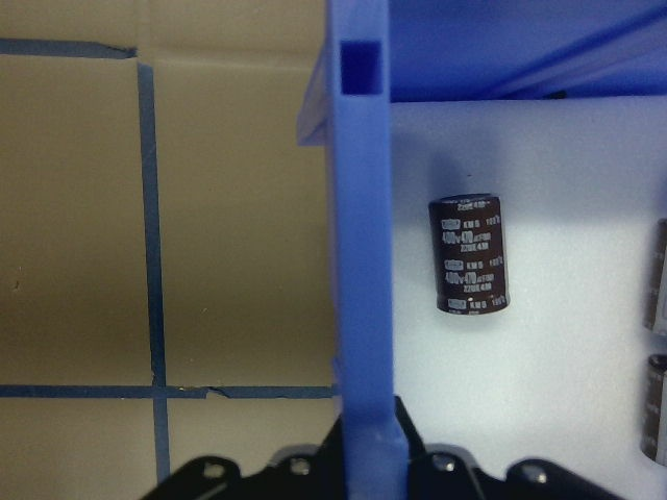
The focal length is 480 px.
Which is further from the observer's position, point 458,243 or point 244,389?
point 244,389

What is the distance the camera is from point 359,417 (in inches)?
4.34

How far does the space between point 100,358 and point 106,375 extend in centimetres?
1.3

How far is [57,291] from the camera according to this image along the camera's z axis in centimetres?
33.8

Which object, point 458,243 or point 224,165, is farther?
point 224,165

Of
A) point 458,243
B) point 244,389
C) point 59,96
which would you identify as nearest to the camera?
point 458,243

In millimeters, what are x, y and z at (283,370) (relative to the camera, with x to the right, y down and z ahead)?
(-40, 90, 360)

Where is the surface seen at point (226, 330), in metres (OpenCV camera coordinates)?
(-0.081, 0.059, 0.351)

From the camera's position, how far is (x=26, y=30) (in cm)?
30.6

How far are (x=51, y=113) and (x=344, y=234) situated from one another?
0.977 feet

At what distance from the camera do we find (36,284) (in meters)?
0.336

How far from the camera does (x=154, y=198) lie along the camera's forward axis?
0.331m

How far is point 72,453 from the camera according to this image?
0.361m

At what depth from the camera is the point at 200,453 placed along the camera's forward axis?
368mm

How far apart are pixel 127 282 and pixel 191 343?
6.2cm

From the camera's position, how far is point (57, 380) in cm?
35.0

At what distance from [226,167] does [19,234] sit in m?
0.150

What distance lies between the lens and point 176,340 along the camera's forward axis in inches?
13.78

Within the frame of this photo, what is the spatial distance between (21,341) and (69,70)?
0.192 m

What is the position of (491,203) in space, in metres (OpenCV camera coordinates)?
(0.084, -0.025, 0.265)

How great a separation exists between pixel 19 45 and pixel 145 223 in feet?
0.447

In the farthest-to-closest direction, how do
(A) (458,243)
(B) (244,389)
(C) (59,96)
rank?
(B) (244,389) > (C) (59,96) > (A) (458,243)

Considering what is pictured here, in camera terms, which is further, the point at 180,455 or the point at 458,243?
the point at 180,455
